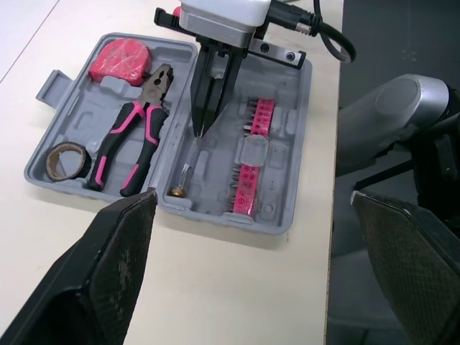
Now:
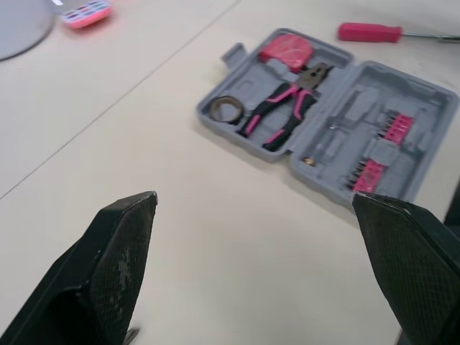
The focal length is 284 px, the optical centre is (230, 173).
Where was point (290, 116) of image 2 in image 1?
[143, 141]
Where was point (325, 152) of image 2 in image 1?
[194, 172]
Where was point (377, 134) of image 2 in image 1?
[243, 129]
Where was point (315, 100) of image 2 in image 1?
[167, 113]
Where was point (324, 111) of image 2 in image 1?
[179, 124]
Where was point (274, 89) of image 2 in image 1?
[117, 115]
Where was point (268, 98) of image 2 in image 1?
[112, 130]
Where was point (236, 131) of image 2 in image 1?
[84, 185]
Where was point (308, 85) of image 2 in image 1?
[155, 96]
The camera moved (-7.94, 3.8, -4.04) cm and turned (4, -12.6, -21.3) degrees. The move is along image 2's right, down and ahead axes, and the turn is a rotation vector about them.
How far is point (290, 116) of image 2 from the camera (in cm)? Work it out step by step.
Same point in image 1: (143, 141)
Lens distortion: small
Without the rotation = (143, 141) rotated by (-4, 12.6, 21.3) degrees = (220, 145)
Parallax in x = 220 - 290 = -70 px
Pixels from centre = 220 - 230 = -10 px
Depth = (focal length * move right - pixels from centre * move ahead) / parallax = (284 * (-7.94) - (-10) * (-4.04)) / (-70) = (-2254.96 - 40.4) / (-70) = -2295.36 / (-70) = 32.8 cm
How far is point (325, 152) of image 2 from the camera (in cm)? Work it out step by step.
Same point in image 1: (194, 172)
Lens distortion: small
Without the rotation = (194, 172) rotated by (-4, 12.6, 21.3) degrees = (254, 190)
Parallax in x = 254 - 325 = -71 px
Pixels from centre = 254 - 230 = 24 px
Depth = (focal length * move right - pixels from centre * move ahead) / parallax = (284 * (-7.94) - 24 * (-4.04)) / (-71) = (-2254.96 - (-96.96)) / (-71) = -2158 / (-71) = 30.4 cm
